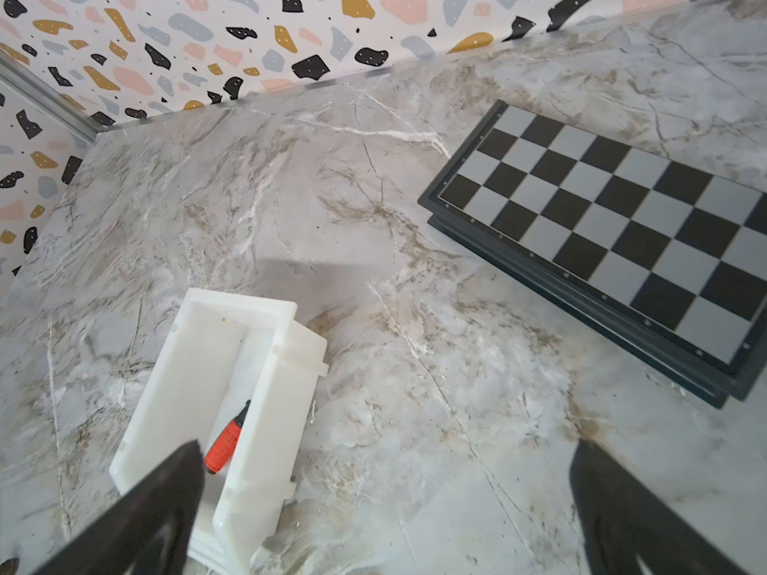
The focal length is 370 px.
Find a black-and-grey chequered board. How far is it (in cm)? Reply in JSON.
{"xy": [683, 245], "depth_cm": 24.8}
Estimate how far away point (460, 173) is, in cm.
33.9
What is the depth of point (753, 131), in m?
0.30
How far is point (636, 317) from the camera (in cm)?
24.0
